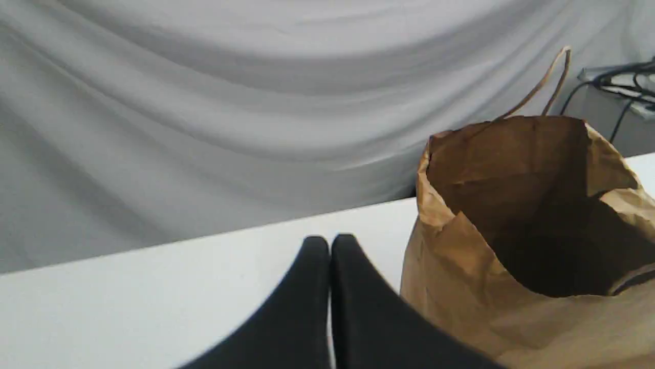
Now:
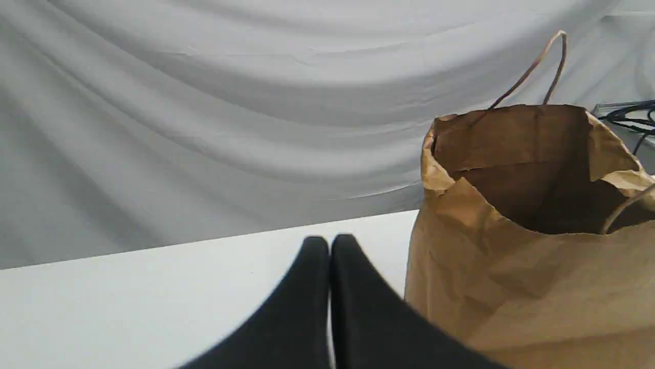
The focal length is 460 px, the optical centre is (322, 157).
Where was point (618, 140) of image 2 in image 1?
[617, 154]
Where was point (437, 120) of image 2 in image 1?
[432, 137]
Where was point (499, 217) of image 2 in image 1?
[502, 270]
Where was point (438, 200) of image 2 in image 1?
[436, 237]
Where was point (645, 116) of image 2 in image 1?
[630, 80]
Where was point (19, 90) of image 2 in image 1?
out of view
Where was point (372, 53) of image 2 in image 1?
[358, 22]
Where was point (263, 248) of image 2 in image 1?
[252, 245]
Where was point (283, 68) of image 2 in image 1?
[265, 41]
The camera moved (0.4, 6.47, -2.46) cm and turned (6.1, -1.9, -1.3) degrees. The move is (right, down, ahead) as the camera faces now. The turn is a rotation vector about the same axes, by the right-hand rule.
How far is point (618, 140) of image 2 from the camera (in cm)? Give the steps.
In image 1: (617, 154)
Lens distortion: small
Corrected for the turn = (617, 154) rotated by (-6.1, 1.9, 1.3) degrees = (640, 211)
Disparity in y = 211 - 140 = 71 px
Pixels from centre = 211 - 157 = 54 px
Depth = (focal length * move down - pixels from centre * move ahead) / disparity = (460 * 6.47 - 54 * (-2.46)) / 71 = (2976.2 - (-132.84)) / 71 = 3109.04 / 71 = 43.8 cm
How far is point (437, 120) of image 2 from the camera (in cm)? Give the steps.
In image 1: (432, 137)
Lens distortion: small
Corrected for the turn = (432, 137) rotated by (-6.1, 1.9, 1.3) degrees = (448, 189)
Disparity in y = 189 - 120 = 69 px
Pixels from centre = 189 - 157 = 32 px
Depth = (focal length * move down - pixels from centre * move ahead) / disparity = (460 * 6.47 - 32 * (-2.46)) / 69 = (2976.2 - (-78.72)) / 69 = 3054.92 / 69 = 44.3 cm
